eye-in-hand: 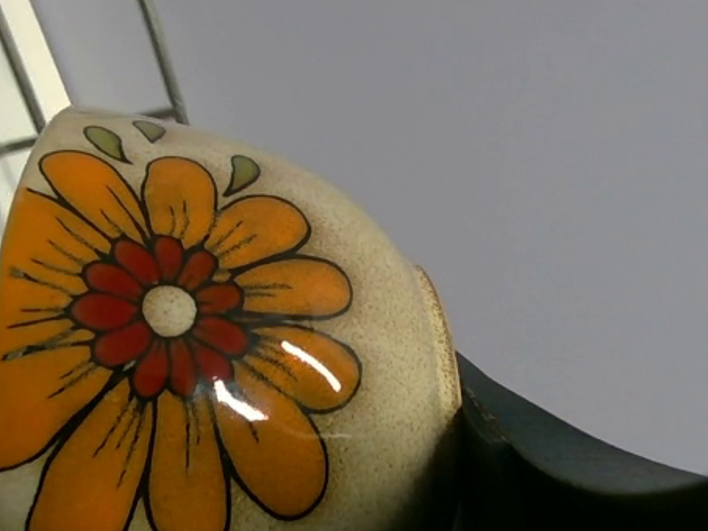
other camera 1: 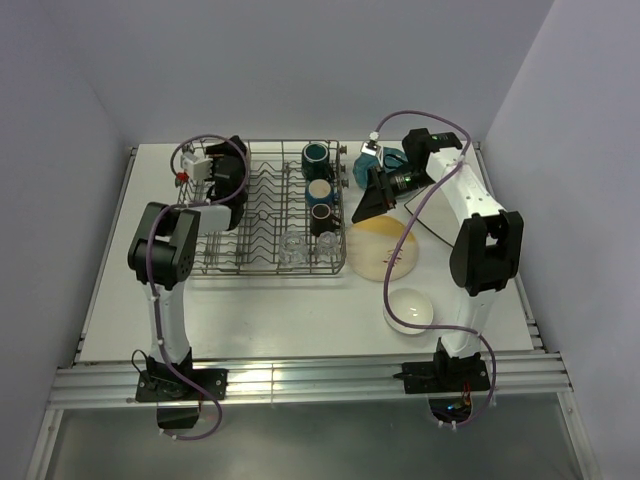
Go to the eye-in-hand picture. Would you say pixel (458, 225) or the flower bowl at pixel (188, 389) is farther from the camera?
pixel (458, 225)

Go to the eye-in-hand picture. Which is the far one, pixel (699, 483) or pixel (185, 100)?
pixel (185, 100)

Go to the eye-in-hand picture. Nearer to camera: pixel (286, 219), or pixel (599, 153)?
pixel (286, 219)

